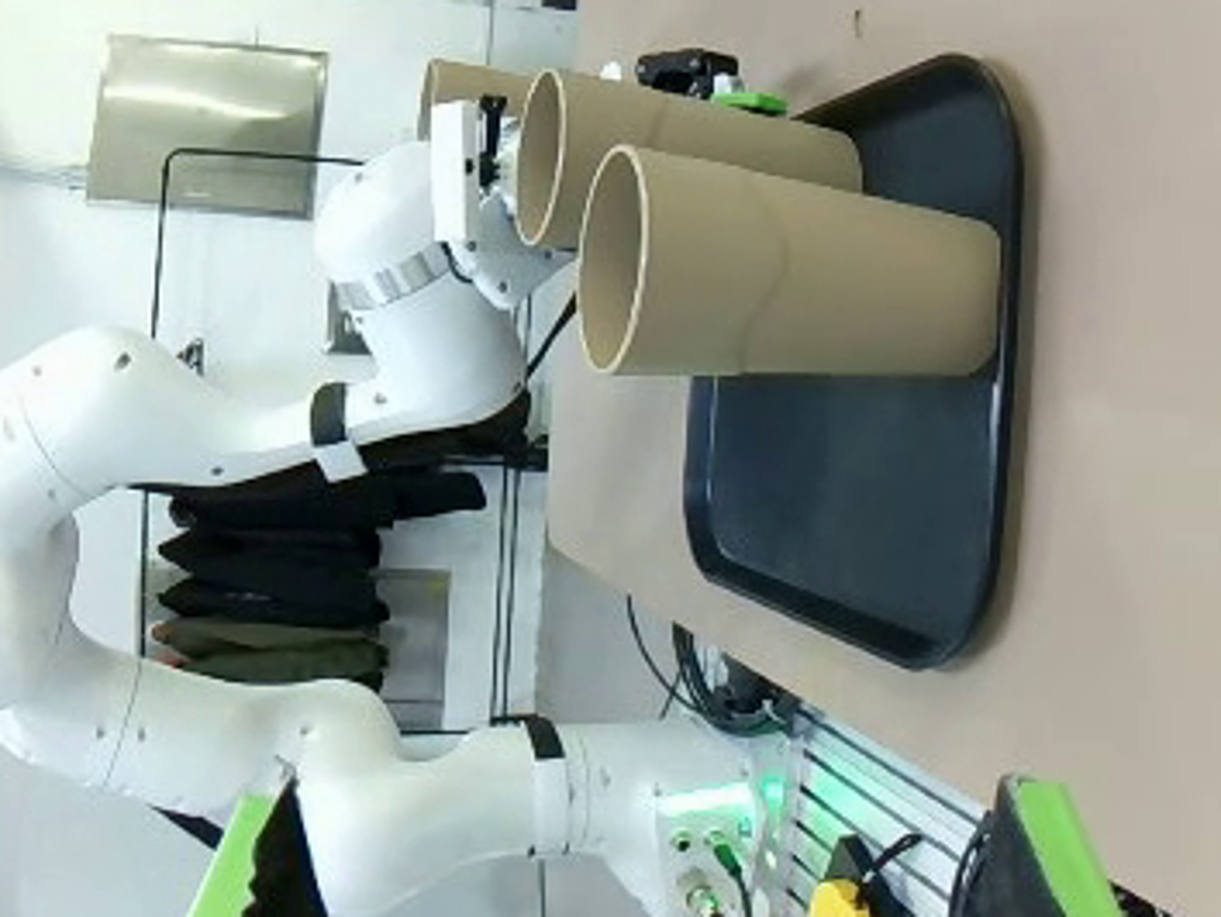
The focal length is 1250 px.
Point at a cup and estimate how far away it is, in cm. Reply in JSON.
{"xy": [722, 270], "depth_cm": 43.2}
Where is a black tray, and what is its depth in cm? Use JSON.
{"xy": [843, 494], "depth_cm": 61.4}
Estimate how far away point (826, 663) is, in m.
0.622
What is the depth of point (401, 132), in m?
4.208
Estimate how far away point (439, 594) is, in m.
4.250
